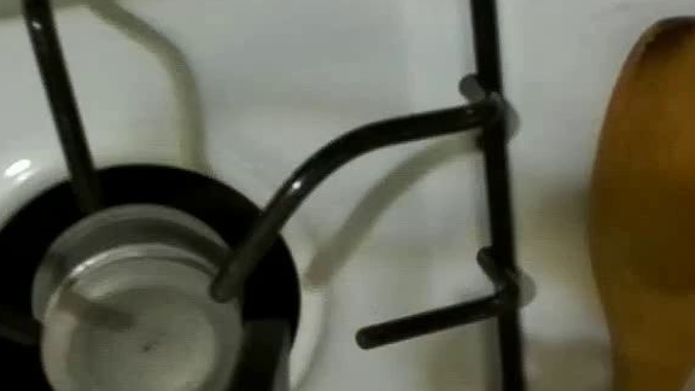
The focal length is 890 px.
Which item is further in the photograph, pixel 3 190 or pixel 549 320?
pixel 549 320

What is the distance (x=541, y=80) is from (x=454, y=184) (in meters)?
0.045

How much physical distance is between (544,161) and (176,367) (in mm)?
129

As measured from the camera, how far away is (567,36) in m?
0.259

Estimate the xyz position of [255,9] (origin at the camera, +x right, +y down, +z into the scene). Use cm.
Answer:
(-2.6, -5.2, 25.5)

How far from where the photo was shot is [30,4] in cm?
20.0

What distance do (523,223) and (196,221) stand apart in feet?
0.334

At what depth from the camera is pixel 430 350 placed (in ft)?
1.013

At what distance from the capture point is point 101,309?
25.7 cm

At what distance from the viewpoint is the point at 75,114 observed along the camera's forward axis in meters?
0.205

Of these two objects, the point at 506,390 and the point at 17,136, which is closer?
the point at 17,136

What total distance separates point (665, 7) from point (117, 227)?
17.3 cm

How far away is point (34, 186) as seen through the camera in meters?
0.258

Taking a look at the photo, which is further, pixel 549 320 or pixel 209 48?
pixel 549 320

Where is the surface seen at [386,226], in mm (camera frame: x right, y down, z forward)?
(13, 10, 288)

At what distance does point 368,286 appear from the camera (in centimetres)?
29.4

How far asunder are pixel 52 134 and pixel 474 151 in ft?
0.421

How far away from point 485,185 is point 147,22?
0.356 feet

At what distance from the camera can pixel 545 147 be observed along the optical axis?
0.270 m

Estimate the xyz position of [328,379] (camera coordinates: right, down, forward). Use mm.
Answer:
(-7, 64, 304)

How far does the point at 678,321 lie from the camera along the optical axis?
28.0cm
